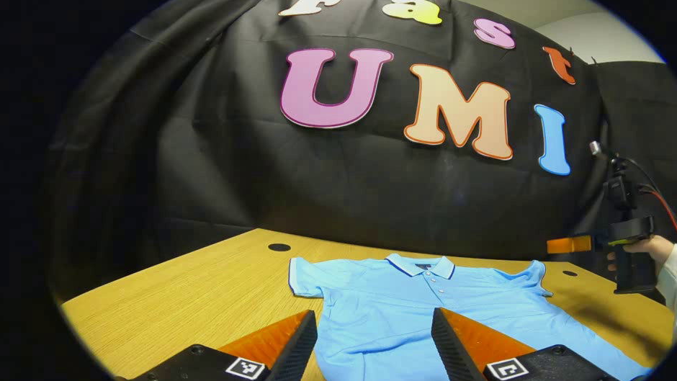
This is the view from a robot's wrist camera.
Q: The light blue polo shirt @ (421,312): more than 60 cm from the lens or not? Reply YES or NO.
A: NO
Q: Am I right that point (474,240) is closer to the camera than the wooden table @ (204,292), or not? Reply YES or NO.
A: NO
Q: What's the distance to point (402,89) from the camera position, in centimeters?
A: Maybe 57.3 cm.
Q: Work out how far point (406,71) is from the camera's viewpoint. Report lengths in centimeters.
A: Roughly 57.3 cm from the viewpoint.
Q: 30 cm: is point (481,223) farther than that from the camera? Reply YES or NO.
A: YES
